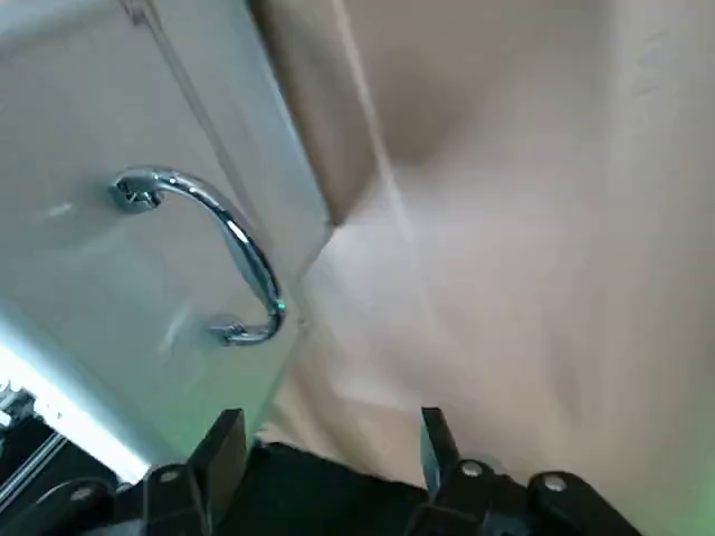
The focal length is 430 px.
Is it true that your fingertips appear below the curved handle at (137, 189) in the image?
Yes.
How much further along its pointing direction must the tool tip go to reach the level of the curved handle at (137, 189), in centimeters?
I'd say 6.8 centimeters.
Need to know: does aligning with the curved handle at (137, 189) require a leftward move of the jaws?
yes
